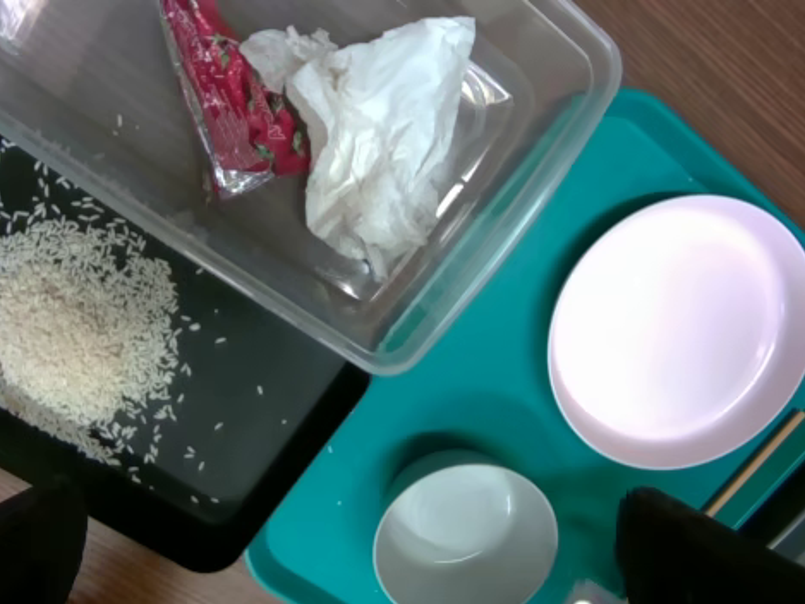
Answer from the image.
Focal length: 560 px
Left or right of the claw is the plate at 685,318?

It's right for the plate at 685,318.

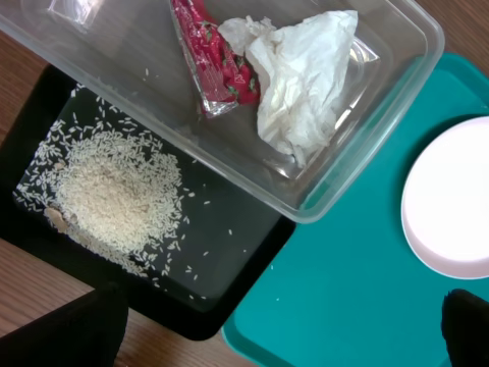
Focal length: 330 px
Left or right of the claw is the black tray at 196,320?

It's left for the black tray at 196,320.

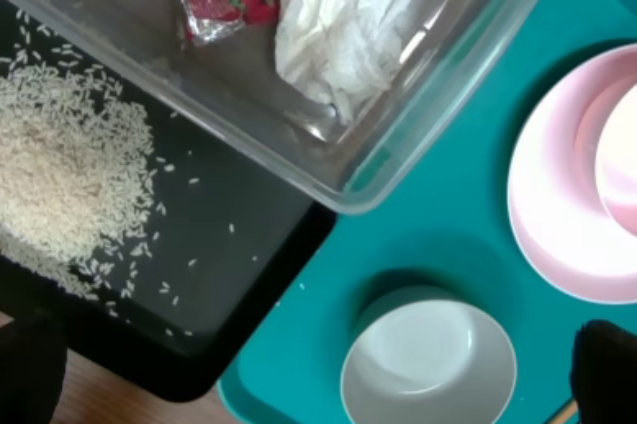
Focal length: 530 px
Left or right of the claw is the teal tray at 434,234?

It's right for the teal tray at 434,234.

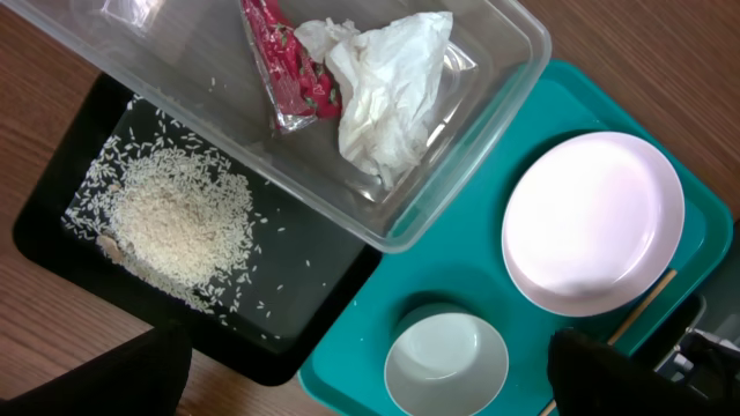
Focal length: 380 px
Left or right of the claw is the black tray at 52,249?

It's left for the black tray at 52,249.

